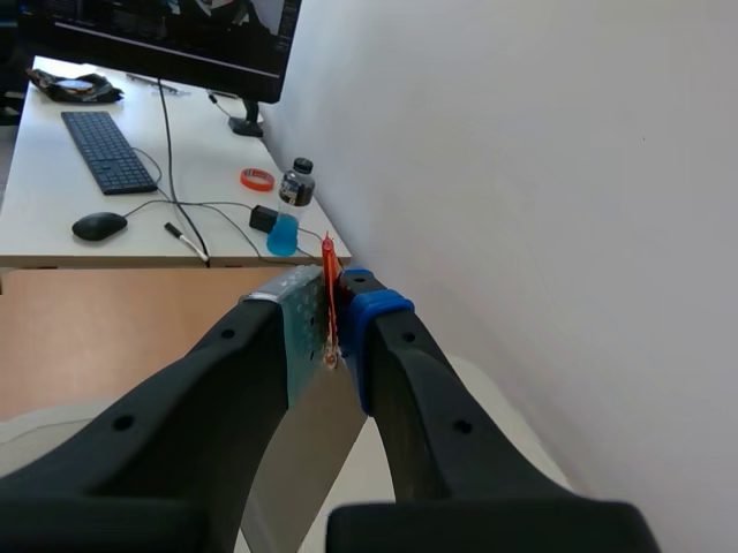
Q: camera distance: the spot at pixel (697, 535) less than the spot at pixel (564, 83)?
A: yes
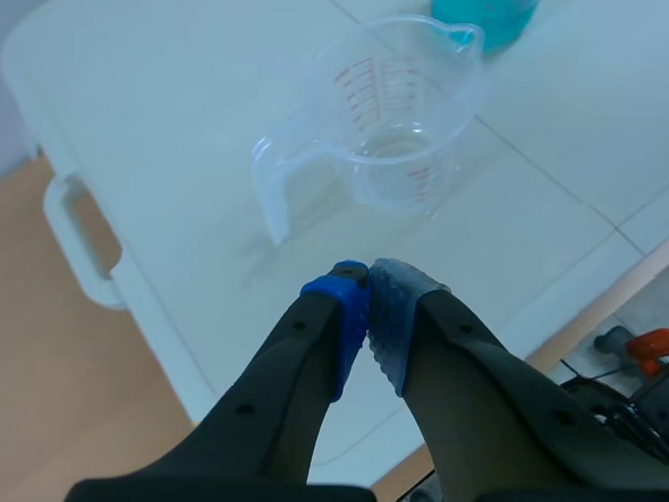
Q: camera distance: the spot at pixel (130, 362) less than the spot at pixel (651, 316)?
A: yes
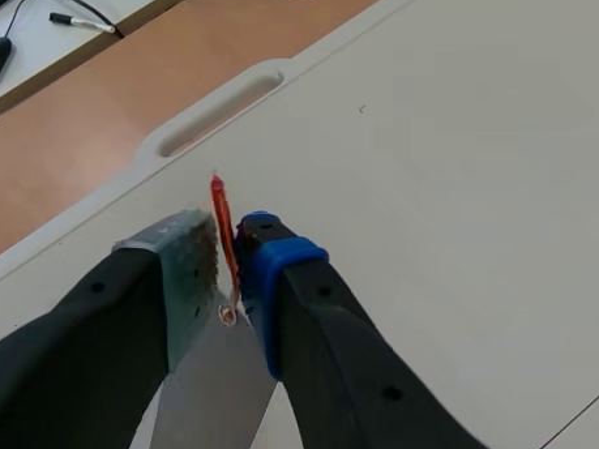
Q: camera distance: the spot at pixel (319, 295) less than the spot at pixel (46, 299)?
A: yes
